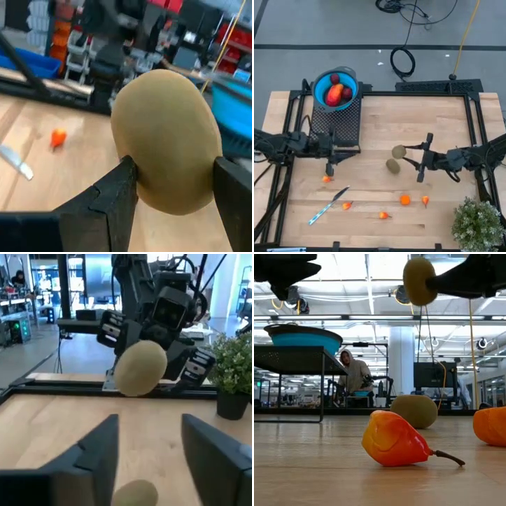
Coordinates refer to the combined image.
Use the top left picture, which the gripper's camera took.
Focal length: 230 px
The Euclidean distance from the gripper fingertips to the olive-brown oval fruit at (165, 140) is 19 millimeters.
